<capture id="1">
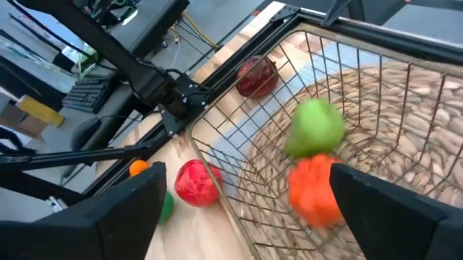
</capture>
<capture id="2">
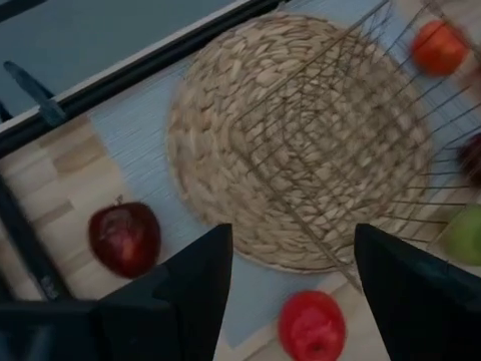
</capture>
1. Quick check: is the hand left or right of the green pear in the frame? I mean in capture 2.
left
